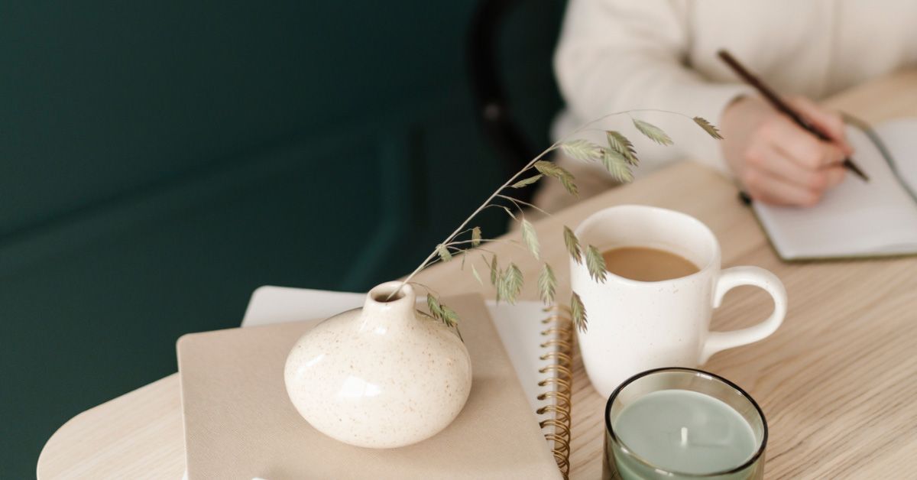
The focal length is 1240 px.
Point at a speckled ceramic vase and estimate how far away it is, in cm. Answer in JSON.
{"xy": [380, 374], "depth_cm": 69.2}
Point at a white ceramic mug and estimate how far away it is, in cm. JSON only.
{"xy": [662, 304], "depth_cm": 73.6}
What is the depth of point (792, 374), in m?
0.812
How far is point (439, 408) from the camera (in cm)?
70.7
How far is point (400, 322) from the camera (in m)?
0.700
